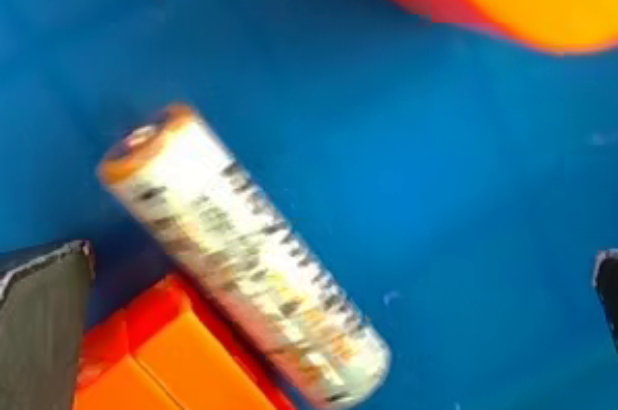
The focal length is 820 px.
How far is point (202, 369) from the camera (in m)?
0.109
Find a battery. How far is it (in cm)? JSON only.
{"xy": [171, 172], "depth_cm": 9.9}
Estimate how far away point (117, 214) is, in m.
0.114
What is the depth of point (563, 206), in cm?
13.0
